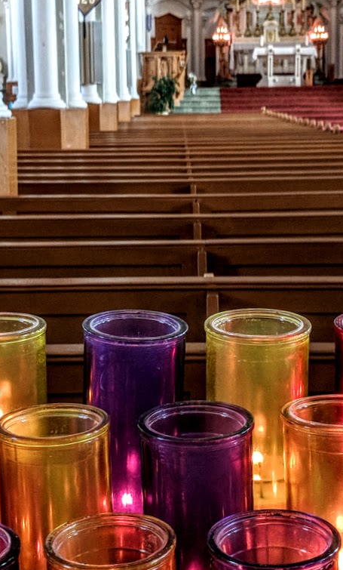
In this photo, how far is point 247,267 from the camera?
8.25ft

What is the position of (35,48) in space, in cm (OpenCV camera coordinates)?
(-115, -199, 748)

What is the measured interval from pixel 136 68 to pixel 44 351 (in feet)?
61.2

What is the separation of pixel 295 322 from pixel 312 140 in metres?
6.71

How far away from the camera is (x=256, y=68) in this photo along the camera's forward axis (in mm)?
23931

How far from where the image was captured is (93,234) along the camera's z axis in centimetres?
304

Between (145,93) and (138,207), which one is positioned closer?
(138,207)

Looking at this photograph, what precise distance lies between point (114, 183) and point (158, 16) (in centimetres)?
2283

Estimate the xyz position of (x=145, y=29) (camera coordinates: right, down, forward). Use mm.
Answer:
(-677, -6735, 23364)

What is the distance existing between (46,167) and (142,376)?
4682mm

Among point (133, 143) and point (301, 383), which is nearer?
point (301, 383)

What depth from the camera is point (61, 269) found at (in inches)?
97.2

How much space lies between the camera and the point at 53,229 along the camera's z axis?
116 inches

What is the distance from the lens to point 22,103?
7767 mm

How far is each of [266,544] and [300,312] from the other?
130cm

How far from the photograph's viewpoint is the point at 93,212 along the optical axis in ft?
11.4

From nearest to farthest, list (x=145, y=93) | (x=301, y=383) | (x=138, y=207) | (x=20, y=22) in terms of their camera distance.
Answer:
(x=301, y=383) < (x=138, y=207) < (x=20, y=22) < (x=145, y=93)

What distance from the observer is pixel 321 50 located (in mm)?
24908

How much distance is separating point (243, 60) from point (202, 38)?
2.10 metres

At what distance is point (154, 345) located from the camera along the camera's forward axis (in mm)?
962

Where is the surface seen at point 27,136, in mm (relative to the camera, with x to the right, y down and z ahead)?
(-1243, -1283, 7690)

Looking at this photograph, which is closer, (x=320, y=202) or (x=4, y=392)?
(x=4, y=392)

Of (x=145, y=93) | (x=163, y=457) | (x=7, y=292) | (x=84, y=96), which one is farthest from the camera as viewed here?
(x=145, y=93)
